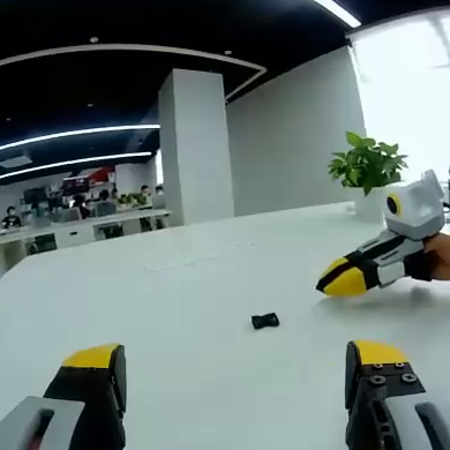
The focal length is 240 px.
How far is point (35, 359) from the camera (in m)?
0.174
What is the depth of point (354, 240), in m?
0.553
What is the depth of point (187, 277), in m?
0.425
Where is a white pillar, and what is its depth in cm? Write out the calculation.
Pixel: (195, 140)
Endpoints: (161, 148), (227, 142)
Apparent span = sqrt((227 - 161)^2 + (148 - 142)^2) = 66 px
Actual span ≈ 98.2 cm
Depth = focal length * actual span / apparent span = 240 * 98.2 / 66 = 357.1 cm
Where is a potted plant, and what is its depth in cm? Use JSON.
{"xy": [372, 165], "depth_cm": 82.5}
